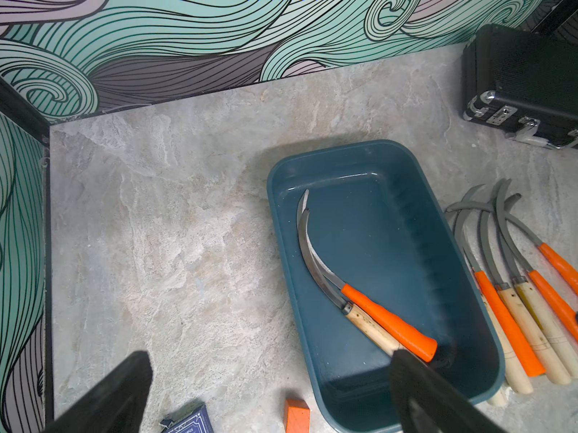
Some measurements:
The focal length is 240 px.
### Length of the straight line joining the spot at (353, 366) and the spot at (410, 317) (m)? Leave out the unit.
0.114

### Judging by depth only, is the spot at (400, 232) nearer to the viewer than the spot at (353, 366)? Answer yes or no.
No.

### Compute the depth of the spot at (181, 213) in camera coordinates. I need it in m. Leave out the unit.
0.395

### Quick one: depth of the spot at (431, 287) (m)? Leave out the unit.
0.398

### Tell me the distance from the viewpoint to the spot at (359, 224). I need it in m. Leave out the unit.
0.424

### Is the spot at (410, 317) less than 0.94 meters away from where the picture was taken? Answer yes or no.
Yes.

